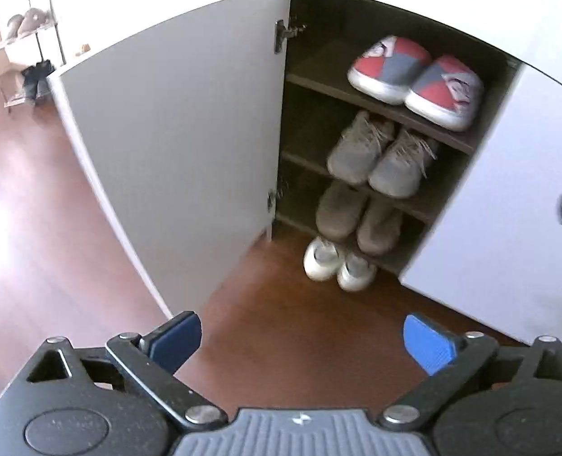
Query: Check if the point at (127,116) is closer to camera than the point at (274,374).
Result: Yep
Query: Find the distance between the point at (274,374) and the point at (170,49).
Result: 0.732 m
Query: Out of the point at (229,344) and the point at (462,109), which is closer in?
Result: The point at (462,109)
